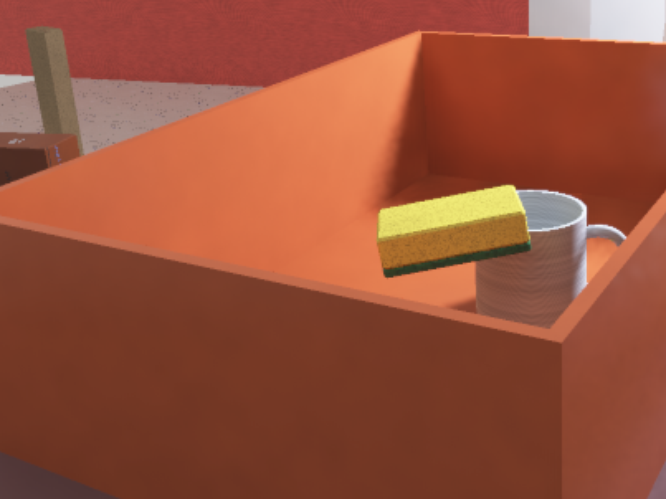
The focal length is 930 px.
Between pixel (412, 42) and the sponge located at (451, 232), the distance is 17.1 in.
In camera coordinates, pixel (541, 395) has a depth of 15.2 in.
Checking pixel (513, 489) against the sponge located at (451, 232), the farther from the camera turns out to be the sponge located at (451, 232).
